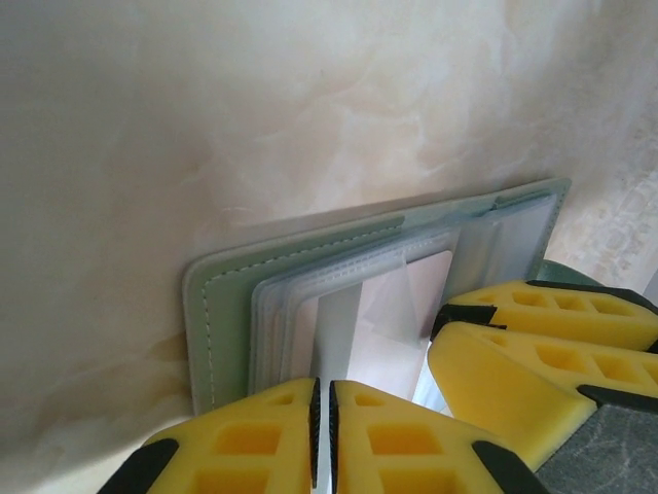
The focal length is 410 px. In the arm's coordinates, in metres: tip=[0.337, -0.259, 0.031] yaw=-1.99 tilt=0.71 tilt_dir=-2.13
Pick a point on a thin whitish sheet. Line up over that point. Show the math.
Thin whitish sheet: pixel (337, 329)
Where the gripper would land: (310, 383)
Gap right in the picture ≈ 0.008 m
Gap up in the picture ≈ 0.012 m
Picture right, in the arm's axes = (cos(yaw), sin(yaw)) = (cos(-1.99), sin(-1.99)) = (-0.407, -0.913)
Picture up, in the arm's axes = (-sin(yaw), cos(yaw)) = (0.913, -0.407)
Move = gap right · picture right + gap up · picture up = 0.008 · (-0.407, -0.913) + 0.012 · (0.913, -0.407) = (0.008, -0.012) m
Goal = tip + move = (0.337, -0.259) + (0.008, -0.012) = (0.345, -0.271) m
Length of the move = √(0.008² + (-0.012)²) = 0.014 m
Lined up before moving (within 0.02 m)? 0.014 < 0.02, so yes
